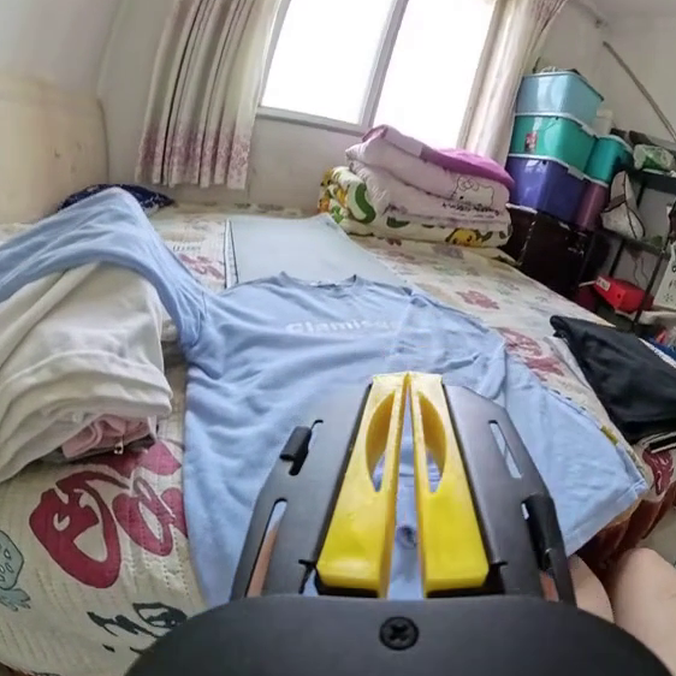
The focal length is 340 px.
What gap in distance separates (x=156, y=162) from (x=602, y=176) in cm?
304.4

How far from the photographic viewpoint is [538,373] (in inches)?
28.55

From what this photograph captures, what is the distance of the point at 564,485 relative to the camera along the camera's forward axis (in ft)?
1.253

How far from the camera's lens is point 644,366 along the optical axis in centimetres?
62.8

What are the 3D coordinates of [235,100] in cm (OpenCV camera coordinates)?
(-69.2, -144.9, 178.9)

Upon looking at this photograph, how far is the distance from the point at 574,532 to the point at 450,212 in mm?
1731

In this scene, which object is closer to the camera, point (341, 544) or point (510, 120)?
point (341, 544)

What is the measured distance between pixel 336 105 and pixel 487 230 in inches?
58.88

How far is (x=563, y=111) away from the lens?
170.0 cm

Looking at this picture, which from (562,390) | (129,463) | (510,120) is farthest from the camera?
(510,120)

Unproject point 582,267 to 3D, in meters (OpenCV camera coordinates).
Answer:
(1.857, -0.592, 2.138)

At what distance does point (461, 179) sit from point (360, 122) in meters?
1.152

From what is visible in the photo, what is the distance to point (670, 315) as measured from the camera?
1.556 meters

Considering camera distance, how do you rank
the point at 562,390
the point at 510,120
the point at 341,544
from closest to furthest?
the point at 341,544 < the point at 562,390 < the point at 510,120

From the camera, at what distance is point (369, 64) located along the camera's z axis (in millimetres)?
2140

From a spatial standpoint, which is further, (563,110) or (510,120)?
(510,120)

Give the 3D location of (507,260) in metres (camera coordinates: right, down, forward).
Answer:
(1.052, -0.514, 1.943)

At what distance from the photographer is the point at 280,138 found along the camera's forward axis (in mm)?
2096

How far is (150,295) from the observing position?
1.334ft

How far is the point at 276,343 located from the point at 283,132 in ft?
6.678

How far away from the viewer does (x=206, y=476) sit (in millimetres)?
348

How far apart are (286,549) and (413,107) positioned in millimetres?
3044

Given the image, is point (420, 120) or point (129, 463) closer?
point (129, 463)
